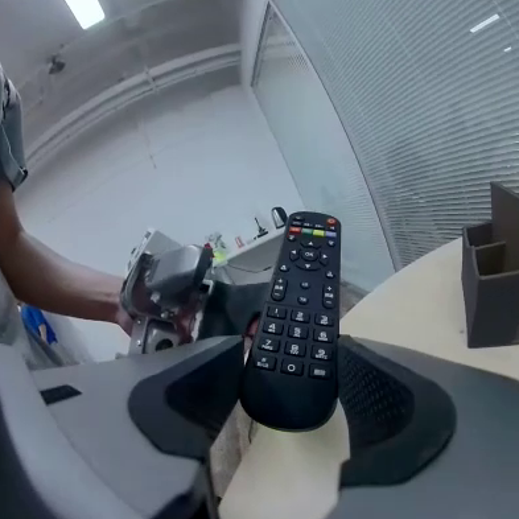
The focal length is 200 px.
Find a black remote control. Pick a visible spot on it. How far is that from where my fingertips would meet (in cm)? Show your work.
Where the fingertips would meet: pixel (278, 334), depth ≈ 10.7 cm
Black remote control: pixel (287, 391), depth ≈ 8.0 cm
Forward = object depth - fingertip depth = 8.0 - 10.7 = -2.7 cm
Right of the fingertips ≈ 0.6 cm
Down from the fingertips ≈ 1.8 cm
Distance = √(forward² + right² + down²) = √((-2.7)² + 0.6² + 1.8²) = 3.3 cm
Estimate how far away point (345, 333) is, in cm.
32.2
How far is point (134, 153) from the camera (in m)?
1.80
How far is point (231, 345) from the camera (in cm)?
8.3
